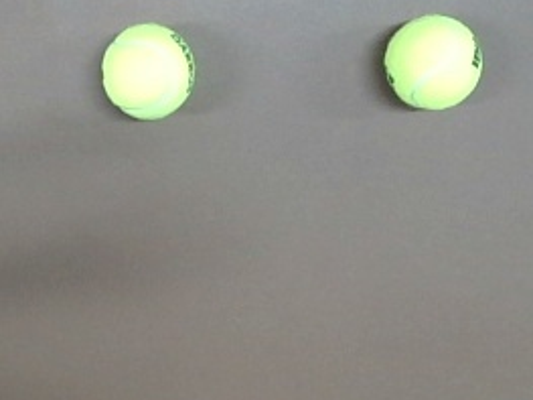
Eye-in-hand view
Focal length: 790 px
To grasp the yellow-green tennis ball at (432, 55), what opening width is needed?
Somewhere near 2.6 inches.
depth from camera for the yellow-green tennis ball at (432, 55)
It's about 21.4 inches away.
